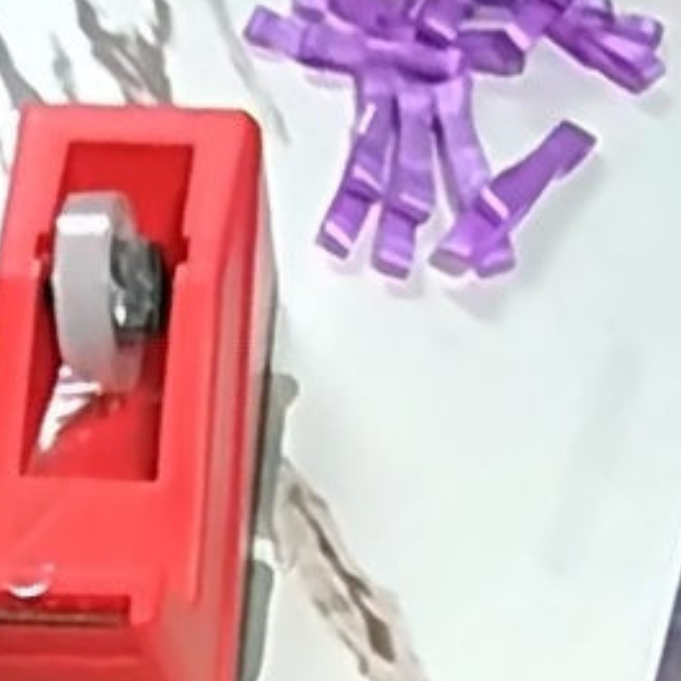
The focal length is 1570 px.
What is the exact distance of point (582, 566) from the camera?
38.0 centimetres

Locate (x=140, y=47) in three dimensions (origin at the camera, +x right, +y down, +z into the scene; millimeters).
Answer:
(-62, -91, 501)

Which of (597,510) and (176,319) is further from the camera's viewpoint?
(597,510)

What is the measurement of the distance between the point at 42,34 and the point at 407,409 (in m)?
0.185

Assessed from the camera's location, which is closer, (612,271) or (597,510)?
(597,510)

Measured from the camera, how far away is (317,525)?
38.8cm

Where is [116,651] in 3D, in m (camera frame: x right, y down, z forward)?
(-0.043, 0.060, 0.300)

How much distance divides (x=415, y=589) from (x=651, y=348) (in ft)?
0.328

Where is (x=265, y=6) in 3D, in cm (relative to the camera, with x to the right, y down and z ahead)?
(-2.3, -10.5, 50.4)

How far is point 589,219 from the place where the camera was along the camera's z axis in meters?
0.453

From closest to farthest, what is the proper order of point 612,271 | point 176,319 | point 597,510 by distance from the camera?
point 176,319, point 597,510, point 612,271

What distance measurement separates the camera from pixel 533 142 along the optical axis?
46.2 cm

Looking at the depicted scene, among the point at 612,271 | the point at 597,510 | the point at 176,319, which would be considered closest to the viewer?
the point at 176,319

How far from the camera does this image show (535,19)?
482 mm

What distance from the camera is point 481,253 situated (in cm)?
43.5

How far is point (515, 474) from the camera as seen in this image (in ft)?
1.308

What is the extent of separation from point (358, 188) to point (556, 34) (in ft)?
0.291

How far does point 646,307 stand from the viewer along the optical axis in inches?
17.01

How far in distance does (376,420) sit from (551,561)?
60 millimetres

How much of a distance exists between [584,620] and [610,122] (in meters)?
0.172

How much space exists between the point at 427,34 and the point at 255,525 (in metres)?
0.176

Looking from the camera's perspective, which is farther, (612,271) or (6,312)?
(612,271)

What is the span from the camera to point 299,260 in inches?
17.20
